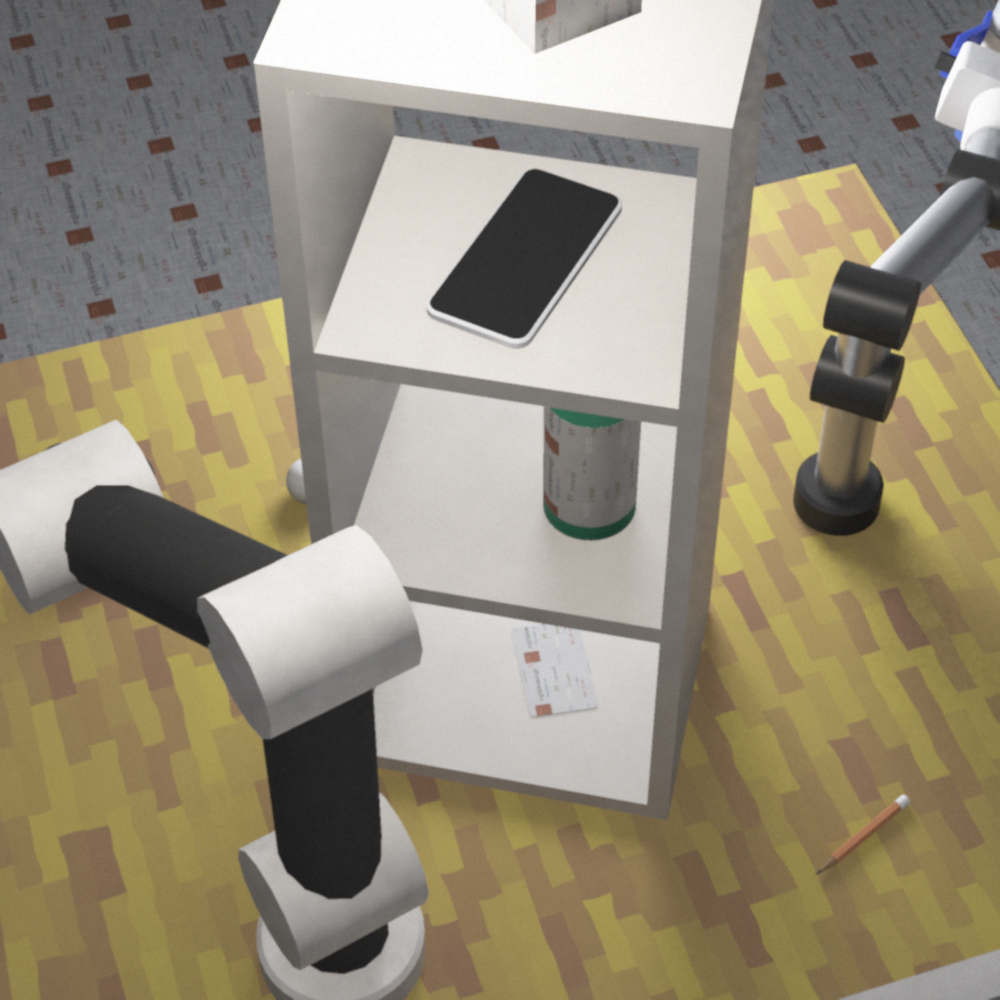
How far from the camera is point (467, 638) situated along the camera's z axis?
1781 millimetres

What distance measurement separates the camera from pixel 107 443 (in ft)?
4.592

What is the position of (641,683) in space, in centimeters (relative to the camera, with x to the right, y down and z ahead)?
(11.1, 14.4, 175.1)

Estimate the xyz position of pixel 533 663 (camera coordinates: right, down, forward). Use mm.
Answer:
(26, 129, 1763)

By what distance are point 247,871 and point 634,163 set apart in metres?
1.914

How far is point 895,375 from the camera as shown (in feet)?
5.698

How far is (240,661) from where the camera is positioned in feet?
4.132

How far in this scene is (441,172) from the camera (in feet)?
4.831

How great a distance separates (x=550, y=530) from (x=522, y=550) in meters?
0.026

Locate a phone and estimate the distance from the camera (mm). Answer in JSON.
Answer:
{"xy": [524, 258], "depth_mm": 1409}

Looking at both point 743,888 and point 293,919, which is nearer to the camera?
point 293,919

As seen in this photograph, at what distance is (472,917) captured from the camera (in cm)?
164.0

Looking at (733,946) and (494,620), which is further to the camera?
(494,620)

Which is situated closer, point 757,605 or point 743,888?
point 743,888

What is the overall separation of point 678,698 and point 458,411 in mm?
265

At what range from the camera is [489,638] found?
178.0 centimetres

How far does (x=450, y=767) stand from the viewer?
1.704 m

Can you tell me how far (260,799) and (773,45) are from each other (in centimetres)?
204.2
